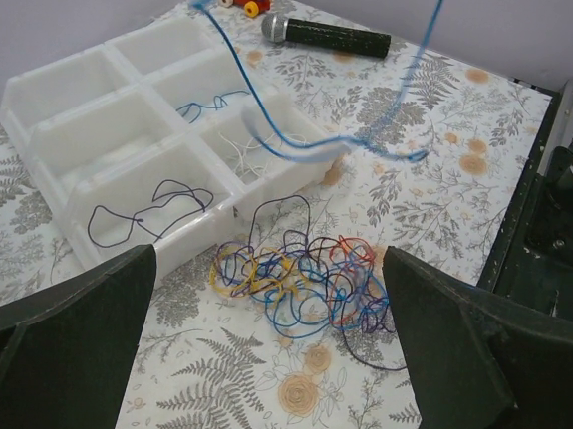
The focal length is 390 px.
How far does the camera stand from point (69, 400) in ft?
0.284

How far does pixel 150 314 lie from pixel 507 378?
0.415m

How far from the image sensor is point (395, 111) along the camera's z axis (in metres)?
0.632

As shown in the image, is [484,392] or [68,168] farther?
[68,168]

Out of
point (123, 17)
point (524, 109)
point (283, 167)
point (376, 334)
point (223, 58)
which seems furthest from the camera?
point (123, 17)

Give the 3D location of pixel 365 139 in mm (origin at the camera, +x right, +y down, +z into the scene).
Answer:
(119, -113, 595)

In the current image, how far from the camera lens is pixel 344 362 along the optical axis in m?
0.415

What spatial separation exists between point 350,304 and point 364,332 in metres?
0.035

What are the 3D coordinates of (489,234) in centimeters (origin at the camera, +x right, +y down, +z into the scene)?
(26.3, 2.6, 51.3)

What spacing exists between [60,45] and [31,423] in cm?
72.3

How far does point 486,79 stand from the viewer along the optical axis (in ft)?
2.263

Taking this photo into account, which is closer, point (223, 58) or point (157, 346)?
point (157, 346)

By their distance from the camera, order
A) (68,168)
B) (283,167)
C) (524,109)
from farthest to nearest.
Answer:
(524,109) > (68,168) > (283,167)

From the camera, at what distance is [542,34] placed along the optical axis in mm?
670

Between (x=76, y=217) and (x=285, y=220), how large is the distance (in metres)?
0.248

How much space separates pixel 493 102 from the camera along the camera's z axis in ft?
2.157

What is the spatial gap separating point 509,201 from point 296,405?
39.4 centimetres

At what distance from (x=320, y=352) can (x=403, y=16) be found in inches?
26.01

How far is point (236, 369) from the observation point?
40.5cm

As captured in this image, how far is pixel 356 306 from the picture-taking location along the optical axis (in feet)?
1.473

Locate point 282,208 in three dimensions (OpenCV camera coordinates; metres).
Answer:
(-0.006, -0.008, 0.520)

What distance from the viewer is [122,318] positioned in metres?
0.116

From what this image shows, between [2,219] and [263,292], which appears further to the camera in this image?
[2,219]
